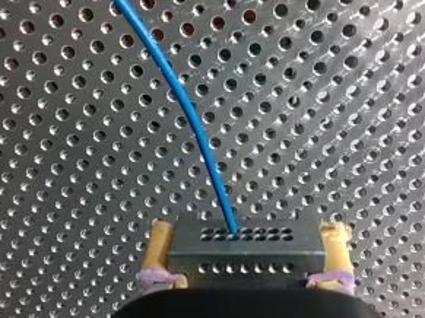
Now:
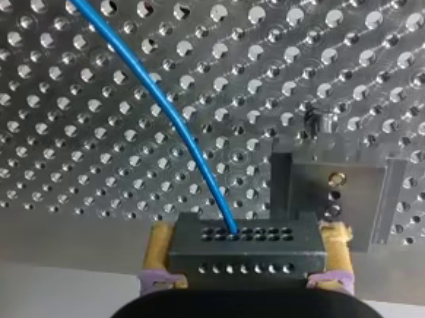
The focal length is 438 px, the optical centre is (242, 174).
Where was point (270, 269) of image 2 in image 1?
moved
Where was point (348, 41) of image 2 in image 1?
out of view
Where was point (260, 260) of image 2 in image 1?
moved
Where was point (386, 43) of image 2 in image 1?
out of view
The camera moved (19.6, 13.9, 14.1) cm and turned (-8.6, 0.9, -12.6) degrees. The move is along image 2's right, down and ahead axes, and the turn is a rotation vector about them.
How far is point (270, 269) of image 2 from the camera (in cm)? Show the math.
In image 1: it moved, so can't triangulate
Depth: about 11.2 cm
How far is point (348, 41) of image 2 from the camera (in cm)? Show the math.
In image 1: out of view, so can't triangulate
Depth: about 23.2 cm
